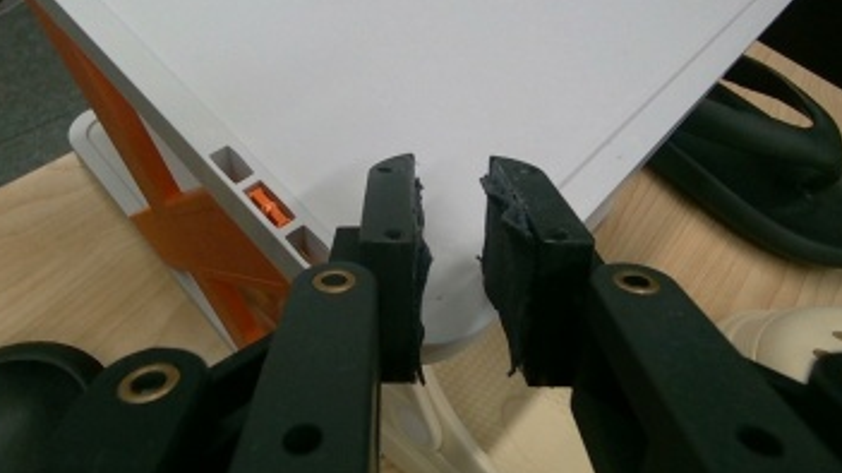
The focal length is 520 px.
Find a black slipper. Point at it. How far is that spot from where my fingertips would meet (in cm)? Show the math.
Where the fingertips would meet: at (447, 203), depth: about 11.2 cm
Black slipper: at (759, 166), depth: about 35.5 cm
Ahead = object depth - fingertip depth = 35.5 - 11.2 = 24.3 cm
Right of the fingertips: about 23.6 cm
Down from the fingertips: about -2.1 cm
Distance = sqrt(ahead^2 + right^2 + down^2) = sqrt(24.3^2 + 23.6^2 + (-2.1)^2) = 33.9 cm
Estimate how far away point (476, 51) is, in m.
0.16
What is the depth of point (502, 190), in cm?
9.5
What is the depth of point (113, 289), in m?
0.27
